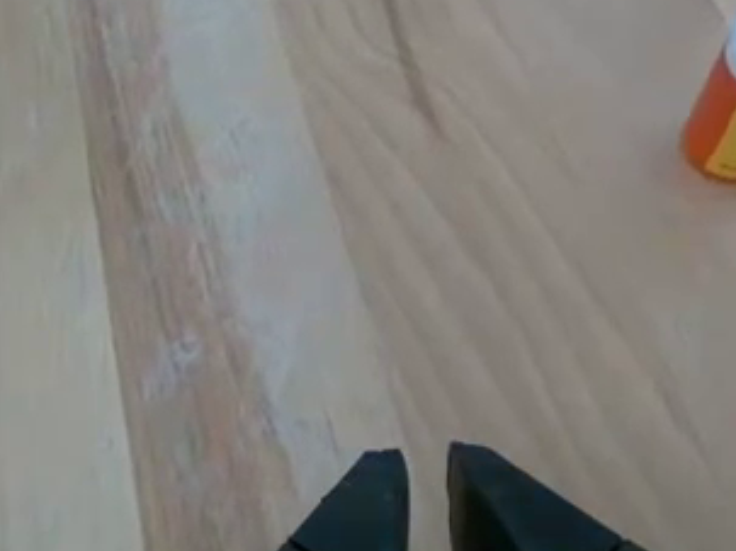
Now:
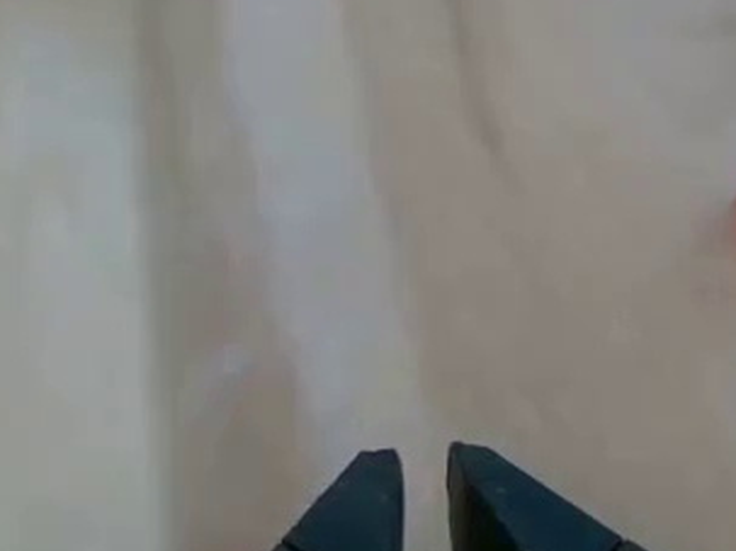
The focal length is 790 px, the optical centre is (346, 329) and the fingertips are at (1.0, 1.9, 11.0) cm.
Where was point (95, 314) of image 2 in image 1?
[59, 326]
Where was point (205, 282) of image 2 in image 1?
[160, 282]
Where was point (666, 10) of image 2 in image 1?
out of view
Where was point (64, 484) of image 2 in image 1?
[42, 491]
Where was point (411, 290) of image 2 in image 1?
[359, 263]
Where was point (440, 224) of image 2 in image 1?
[384, 197]
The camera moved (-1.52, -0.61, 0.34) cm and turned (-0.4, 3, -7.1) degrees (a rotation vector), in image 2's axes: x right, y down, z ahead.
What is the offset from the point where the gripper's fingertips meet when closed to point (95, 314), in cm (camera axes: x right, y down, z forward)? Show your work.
Match in image 1: (59, 326)
Lens distortion: small
Corrected for the turn = (59, 326) rotated by (0.4, -3, 7.1) degrees = (14, 282)
Shift in x = 14 - 95 = -81 px
Pixels from centre = 14 - 346 = -332 px
Depth = (focal length * move right - pixels from centre * move ahead) / shift = (790 * (-1.52) - (-332) * 0.34) / (-81) = (-1200.8 - (-112.88)) / (-81) = -1087.92 / (-81) = 13.4 cm
Right of the camera = (x - centre x) * depth / focal length = (95 - 346) * 13.4 / 790 = -4.3 cm
Down from the camera = (y - centre y) * depth / focal length = (314 - 329) * 13.4 / 790 = -0.3 cm
Offset = (right, down, depth) - fingertips = (-4.3, -0.3, 13.4) - (1.0, 1.9, 11.0) = (-5.3, -2.2, 2.4) cm
Between the fingers? no
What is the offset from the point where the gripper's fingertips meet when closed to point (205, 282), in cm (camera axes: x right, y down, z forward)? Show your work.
Match in image 1: (160, 282)
Lens distortion: small
Corrected for the turn = (160, 282) rotated by (0.4, -3, 7.1) degrees = (123, 250)
Shift in x = 123 - 205 = -82 px
Pixels from centre = 123 - 346 = -223 px
Depth = (focal length * move right - pixels from centre * move ahead) / shift = (790 * (-1.52) - (-223) * 0.34) / (-82) = (-1200.8 - (-75.82)) / (-82) = -1124.98 / (-82) = 13.7 cm
Right of the camera = (x - centre x) * depth / focal length = (205 - 346) * 13.7 / 790 = -2.4 cm
Down from the camera = (y - centre y) * depth / focal length = (282 - 329) * 13.7 / 790 = -0.8 cm
Offset = (right, down, depth) - fingertips = (-2.4, -0.8, 13.7) - (1.0, 1.9, 11.0) = (-3.4, -2.7, 2.7) cm
Between the fingers? no
